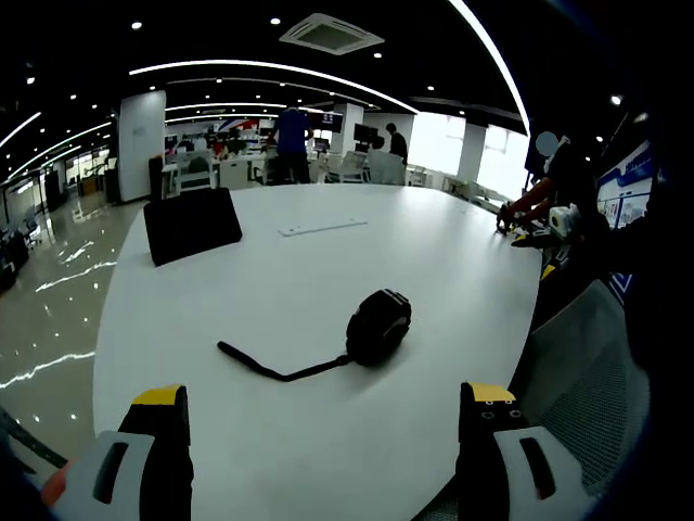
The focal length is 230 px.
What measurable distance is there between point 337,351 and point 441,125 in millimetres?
6792

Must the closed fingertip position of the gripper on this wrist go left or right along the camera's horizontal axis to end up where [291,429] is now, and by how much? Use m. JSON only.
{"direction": "left", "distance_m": 0.048}

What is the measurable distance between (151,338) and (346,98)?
737.5cm

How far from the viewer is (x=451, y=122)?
14.940 ft

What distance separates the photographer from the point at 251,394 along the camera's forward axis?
0.733ft

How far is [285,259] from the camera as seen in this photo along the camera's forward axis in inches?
18.81

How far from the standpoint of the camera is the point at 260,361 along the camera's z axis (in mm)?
263

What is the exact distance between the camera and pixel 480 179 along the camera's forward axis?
14.760 feet

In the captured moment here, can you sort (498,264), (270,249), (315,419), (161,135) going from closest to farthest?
(315,419)
(270,249)
(498,264)
(161,135)

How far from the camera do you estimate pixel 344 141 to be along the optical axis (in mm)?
5887

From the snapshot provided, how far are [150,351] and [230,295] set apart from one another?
0.546ft

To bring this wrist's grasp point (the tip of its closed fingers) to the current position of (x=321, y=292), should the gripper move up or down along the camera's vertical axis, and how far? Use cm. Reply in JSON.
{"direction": "up", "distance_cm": 3.0}

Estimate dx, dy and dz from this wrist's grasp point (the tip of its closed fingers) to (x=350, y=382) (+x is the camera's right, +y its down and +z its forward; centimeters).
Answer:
(1.6, 6.9, 14.1)

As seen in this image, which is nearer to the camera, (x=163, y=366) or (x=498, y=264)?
(x=163, y=366)

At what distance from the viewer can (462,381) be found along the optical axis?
0.26 metres

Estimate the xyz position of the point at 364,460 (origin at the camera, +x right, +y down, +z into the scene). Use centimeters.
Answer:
(3.0, 18.4, 17.5)

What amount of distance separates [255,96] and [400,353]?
7.38m

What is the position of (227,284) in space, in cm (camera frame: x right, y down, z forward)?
(-19.2, 1.6, 38.1)

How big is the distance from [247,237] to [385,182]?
150.1 cm

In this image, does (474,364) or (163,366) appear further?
(474,364)

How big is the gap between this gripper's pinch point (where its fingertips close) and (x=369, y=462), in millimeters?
143

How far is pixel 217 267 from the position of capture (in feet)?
1.38

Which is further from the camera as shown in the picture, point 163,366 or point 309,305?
point 309,305

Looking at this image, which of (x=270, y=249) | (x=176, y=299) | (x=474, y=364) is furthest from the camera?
(x=270, y=249)

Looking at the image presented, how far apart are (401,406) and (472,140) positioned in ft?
21.04

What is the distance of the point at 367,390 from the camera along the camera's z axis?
24.9 cm

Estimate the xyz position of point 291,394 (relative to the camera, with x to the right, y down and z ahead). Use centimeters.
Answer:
(-4.9, 13.3, 23.3)
